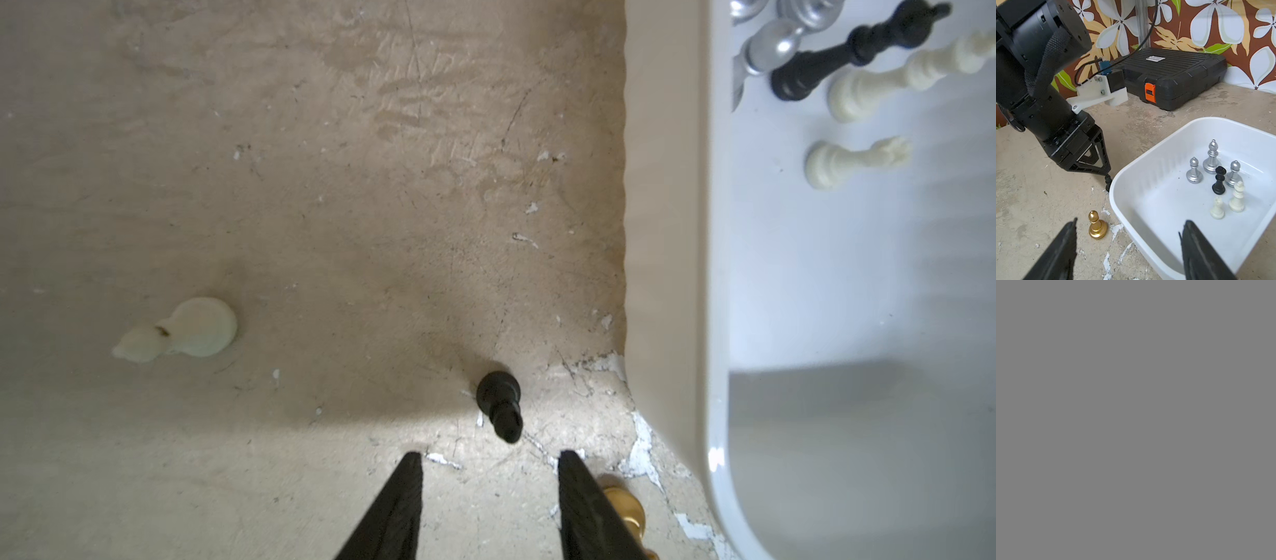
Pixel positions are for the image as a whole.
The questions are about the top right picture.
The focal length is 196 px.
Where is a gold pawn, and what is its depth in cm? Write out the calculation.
Location: (1096, 225)
Edge pixels: (1097, 212), (1098, 238)
Apparent size = √((1098 − 1097)² + (238 − 212)²) = 26 px
True size ≈ 3.6 cm
Depth = focal length × true size ÷ apparent size = 196 × 3.6 ÷ 26 = 27.1 cm
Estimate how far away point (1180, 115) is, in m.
0.504
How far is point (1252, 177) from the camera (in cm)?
31.2
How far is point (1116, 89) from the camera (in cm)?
28.9
